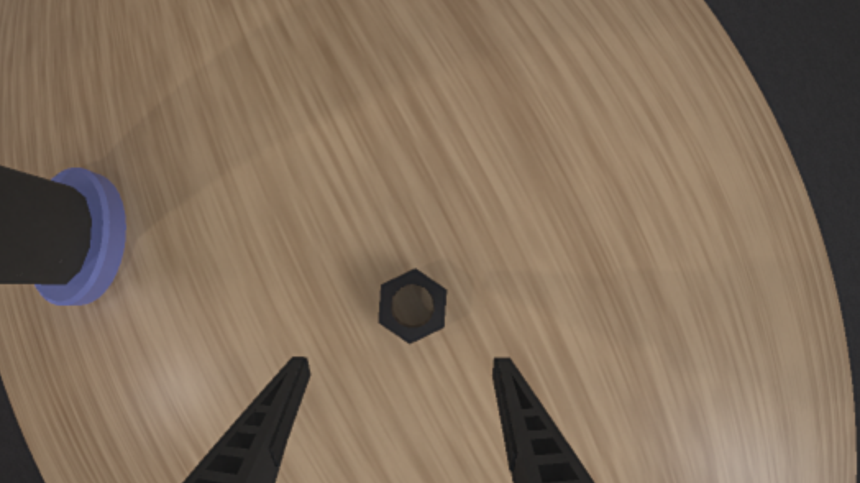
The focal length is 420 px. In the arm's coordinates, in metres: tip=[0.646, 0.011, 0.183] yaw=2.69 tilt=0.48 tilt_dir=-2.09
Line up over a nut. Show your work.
Nut: at (407, 331)
Where the gripper would land: (405, 337)
Gap right in the picture ≈ 0.001 m
Gap up in the picture ≈ 0.005 m
Picture right, in the arm's axes = (cos(yaw), sin(yaw)) = (cos(2.69), sin(2.69)) = (-0.900, 0.436)
Picture up, in the arm's axes = (-sin(yaw), cos(yaw)) = (-0.436, -0.900)
Move = gap right × picture right + gap up × picture up = 0.001 × (-0.900, 0.436) + 0.005 × (-0.436, -0.900) = (-0.003, -0.004) m
Target = tip + move = (0.646, 0.011) + (-0.003, -0.004) = (0.643, 0.007) m
Length of the move = √((-0.003)² + (-0.004)²) = 0.005 m
Lined up before moving (within 0.02 m)? 0.005 < 0.02, so yes
